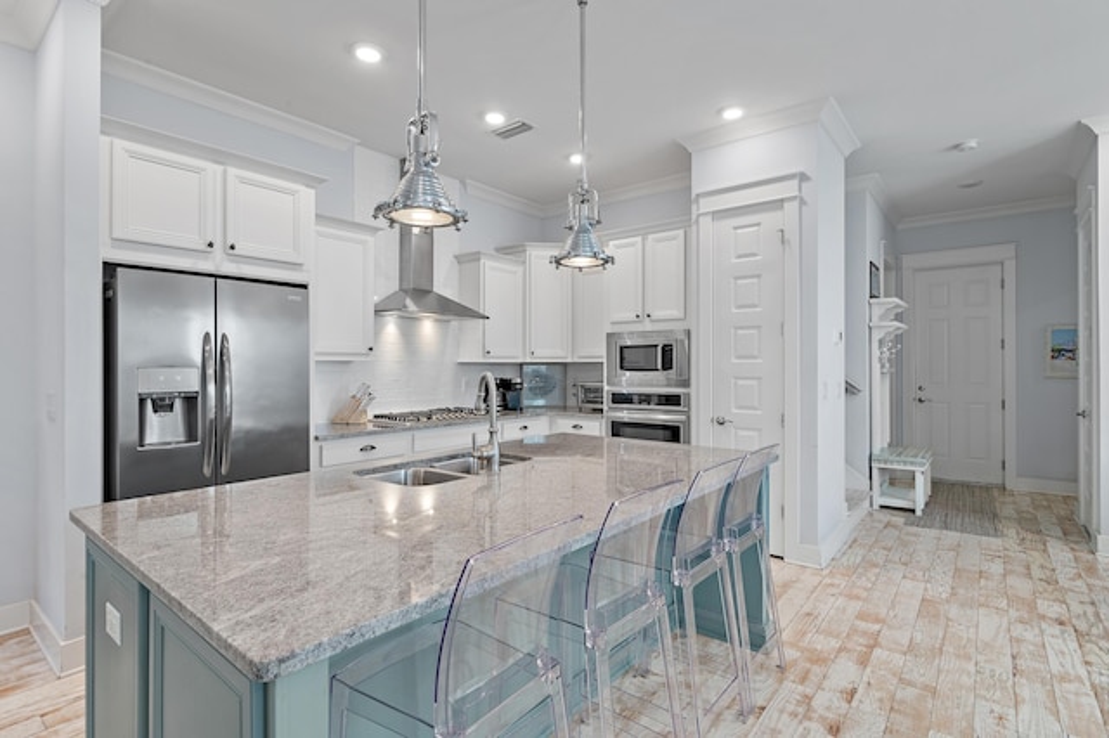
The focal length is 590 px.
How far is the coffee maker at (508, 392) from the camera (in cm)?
530.5
